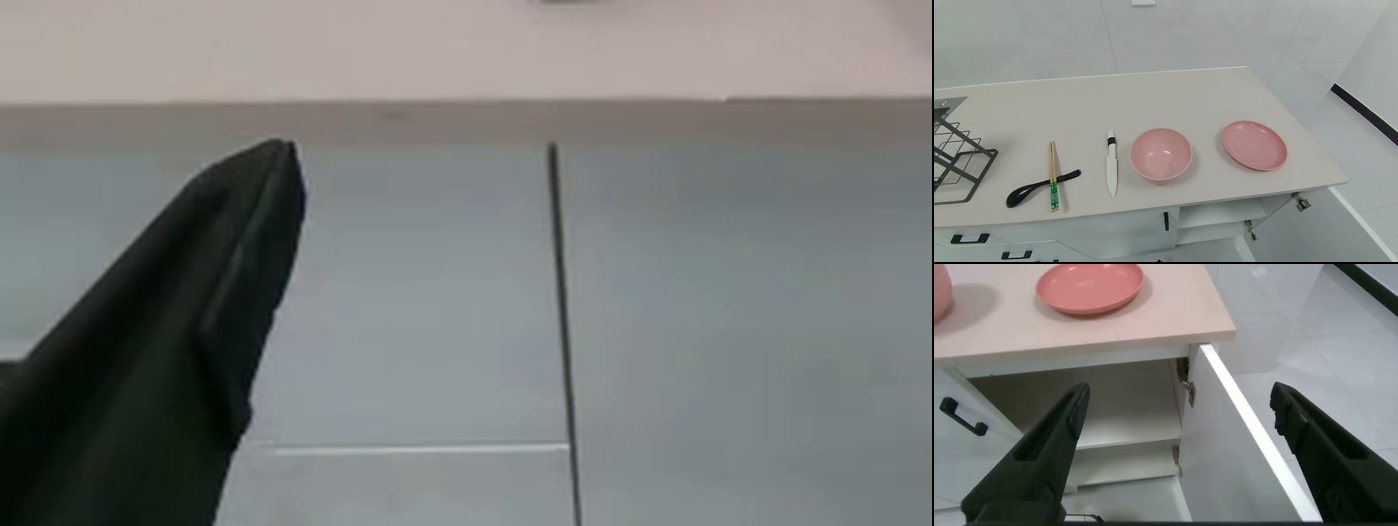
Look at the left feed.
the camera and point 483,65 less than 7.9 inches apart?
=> nope
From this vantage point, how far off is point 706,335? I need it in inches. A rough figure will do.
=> 15 inches
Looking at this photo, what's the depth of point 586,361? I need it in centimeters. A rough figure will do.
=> 41 centimeters
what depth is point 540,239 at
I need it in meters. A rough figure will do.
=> 0.34 meters
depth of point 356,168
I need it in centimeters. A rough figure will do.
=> 32 centimeters
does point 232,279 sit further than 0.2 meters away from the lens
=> nope
